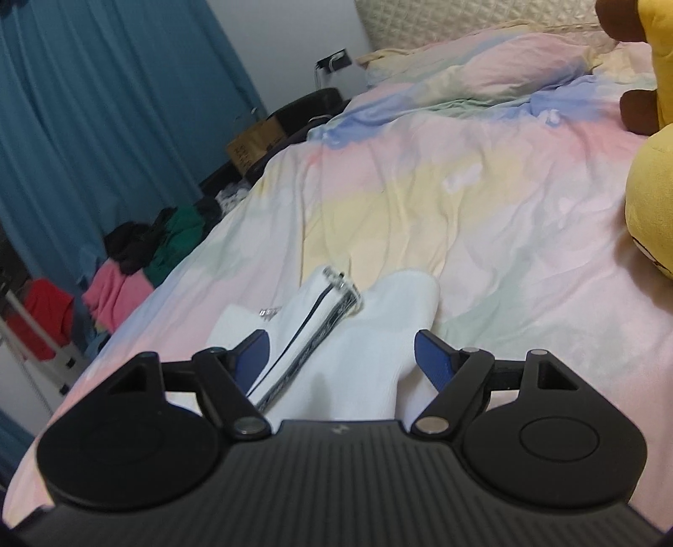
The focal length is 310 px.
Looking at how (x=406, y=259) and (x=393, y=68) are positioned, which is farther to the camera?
(x=393, y=68)

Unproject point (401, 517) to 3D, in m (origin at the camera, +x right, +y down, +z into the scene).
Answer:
(0.009, 0.040, 0.037)

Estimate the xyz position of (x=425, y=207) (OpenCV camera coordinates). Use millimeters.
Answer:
(105, -72, 390)

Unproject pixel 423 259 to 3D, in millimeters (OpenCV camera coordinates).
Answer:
(85, -4, 324)

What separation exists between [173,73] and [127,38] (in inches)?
15.85

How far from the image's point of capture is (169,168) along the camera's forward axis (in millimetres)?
1470

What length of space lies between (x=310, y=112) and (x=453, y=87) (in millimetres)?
1054

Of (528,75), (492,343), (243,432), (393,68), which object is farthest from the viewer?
(393,68)

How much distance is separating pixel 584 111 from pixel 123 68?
6.356 feet

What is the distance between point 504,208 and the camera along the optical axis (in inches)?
12.43

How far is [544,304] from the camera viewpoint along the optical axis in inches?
8.20

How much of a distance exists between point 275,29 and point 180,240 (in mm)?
1256

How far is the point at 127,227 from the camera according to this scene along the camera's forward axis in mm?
1250

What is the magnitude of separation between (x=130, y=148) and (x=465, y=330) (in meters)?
1.731

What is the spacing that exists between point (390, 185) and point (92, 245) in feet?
4.883

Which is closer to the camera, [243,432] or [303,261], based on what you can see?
[243,432]

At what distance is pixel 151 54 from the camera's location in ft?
4.062

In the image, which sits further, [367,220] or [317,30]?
[317,30]

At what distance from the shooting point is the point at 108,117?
1.163 meters

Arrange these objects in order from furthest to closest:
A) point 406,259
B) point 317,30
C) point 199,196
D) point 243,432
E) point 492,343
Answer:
point 199,196, point 317,30, point 406,259, point 492,343, point 243,432

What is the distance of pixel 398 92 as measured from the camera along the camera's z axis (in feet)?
2.489

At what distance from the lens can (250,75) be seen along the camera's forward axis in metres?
1.698

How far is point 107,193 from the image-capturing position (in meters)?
1.244
